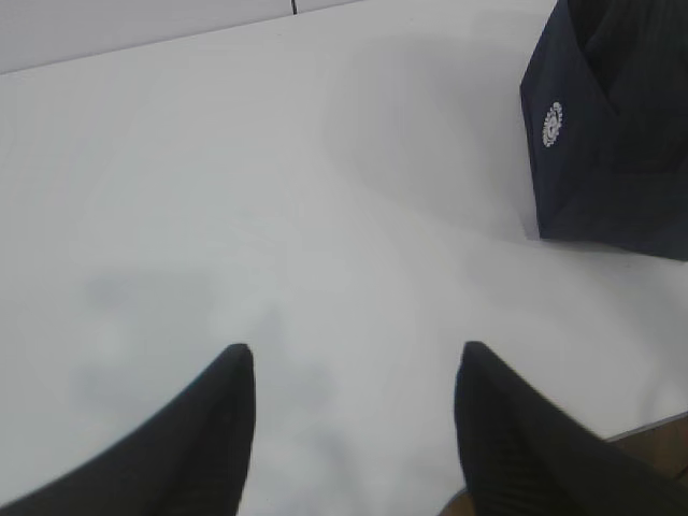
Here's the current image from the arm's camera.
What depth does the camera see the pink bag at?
not in the image
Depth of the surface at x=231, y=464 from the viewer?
10.0 centimeters
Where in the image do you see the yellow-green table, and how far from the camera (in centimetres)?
not in this picture
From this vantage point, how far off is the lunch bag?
34.2 centimeters
